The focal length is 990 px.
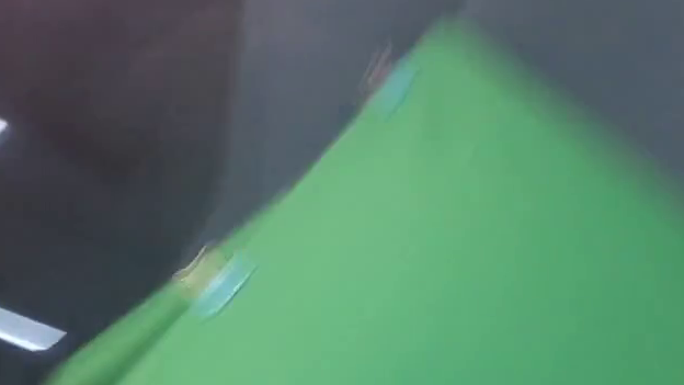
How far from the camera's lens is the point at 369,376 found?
1.838ft

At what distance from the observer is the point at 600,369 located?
0.592 metres

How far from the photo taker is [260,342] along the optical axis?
0.575 m

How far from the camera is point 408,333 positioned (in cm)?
57.9

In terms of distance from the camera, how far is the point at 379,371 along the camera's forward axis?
56.3cm

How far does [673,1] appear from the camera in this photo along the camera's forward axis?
1022 millimetres

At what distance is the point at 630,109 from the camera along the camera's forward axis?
3.670 ft

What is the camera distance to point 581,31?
1.082 m

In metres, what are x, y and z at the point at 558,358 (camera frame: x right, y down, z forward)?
(0.131, 0.101, 0.590)

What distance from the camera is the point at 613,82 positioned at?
1106 millimetres
